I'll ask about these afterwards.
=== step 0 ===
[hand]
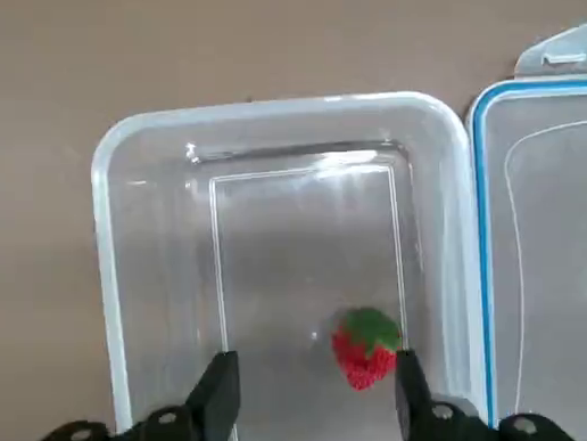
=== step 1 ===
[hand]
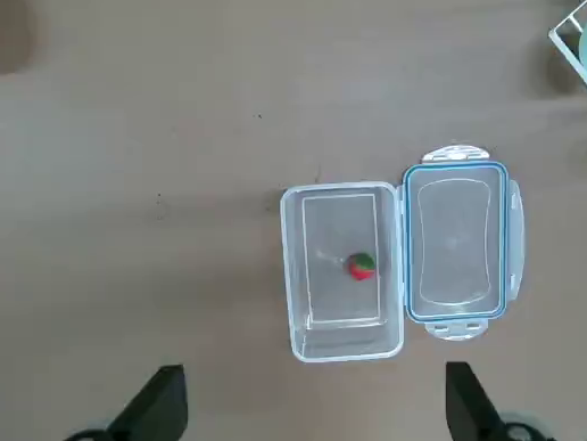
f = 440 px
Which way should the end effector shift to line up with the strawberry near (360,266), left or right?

right

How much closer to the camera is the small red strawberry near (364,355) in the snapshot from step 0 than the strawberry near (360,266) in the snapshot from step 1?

342 millimetres

